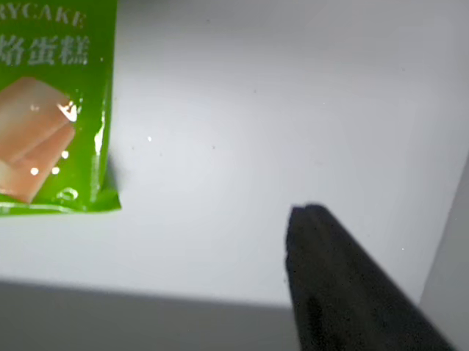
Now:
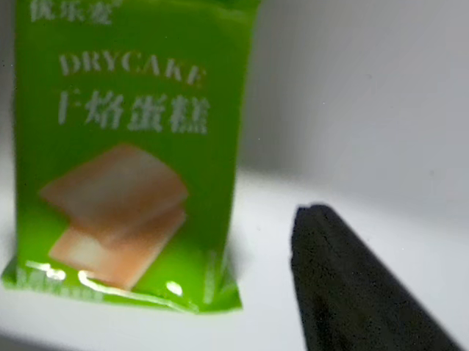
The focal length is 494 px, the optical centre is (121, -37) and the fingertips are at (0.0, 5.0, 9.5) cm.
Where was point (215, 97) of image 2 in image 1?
[94, 35]
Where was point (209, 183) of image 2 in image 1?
[91, 103]
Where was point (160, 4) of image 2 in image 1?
out of view
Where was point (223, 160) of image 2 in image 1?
[102, 83]
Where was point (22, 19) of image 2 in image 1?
out of view
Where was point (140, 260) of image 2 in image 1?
[39, 173]
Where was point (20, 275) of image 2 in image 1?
out of view
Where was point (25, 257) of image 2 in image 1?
out of view
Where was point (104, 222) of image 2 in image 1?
[10, 145]
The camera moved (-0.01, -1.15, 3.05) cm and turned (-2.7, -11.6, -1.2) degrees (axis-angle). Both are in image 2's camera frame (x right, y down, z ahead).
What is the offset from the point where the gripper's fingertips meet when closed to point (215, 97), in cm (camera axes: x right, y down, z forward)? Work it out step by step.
In image 1: (94, 35)
Lens distortion: small
With the camera's turn undone = (94, 35) rotated by (2.7, 11.6, 1.2) degrees = (193, 12)
Disparity in y = 12 − 97 = -85 px
Pixels from centre = 12 − (-37) = 49 px
Depth = (focal length × move down − pixels from centre × move ahead) ÷ disparity = (494 × (-1.15) − 49 × 3.05) ÷ (-85) = (-568.1 − 149.45) ÷ (-85) = -717.55 ÷ (-85) = 8.4 cm
Right of the camera = (x − centre x) × depth ÷ focal length = (215 − 121) × 8.4 ÷ 494 = 1.6 cm
Down from the camera = (y − centre y) × depth ÷ focal length = (97 − (-37)) × 8.4 ÷ 494 = 2.3 cm
Offset = (right, down, depth) − fingertips = (1.6, 2.3, 8.4) − (0.0, 5.0, 9.5) = (1.6, -2.7, -1.1) cm
Between the fingers? no
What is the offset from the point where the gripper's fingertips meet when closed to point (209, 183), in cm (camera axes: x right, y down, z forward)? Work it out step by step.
In image 1: (91, 103)
Lens distortion: small
With the camera's turn undone = (91, 103) rotated by (2.7, 11.6, 1.2) degrees = (189, 79)
Disparity in y = 79 − 183 = -104 px
Pixels from centre = 79 − (-37) = 116 px
Depth = (focal length × move down − pixels from centre × move ahead) ÷ disparity = (494 × (-1.15) − 116 × 3.05) ÷ (-104) = (-568.1 − 353.8) ÷ (-104) = -921.9 ÷ (-104) = 8.9 cm
Right of the camera ≈ 1.6 cm
Down from the camera ≈ 3.7 cm
Offset = (right, down, depth) − fingertips = (1.6, 3.7, 8.9) − (0.0, 5.0, 9.5) = (1.6, -1.3, -0.6) cm
Between the fingers? maybe
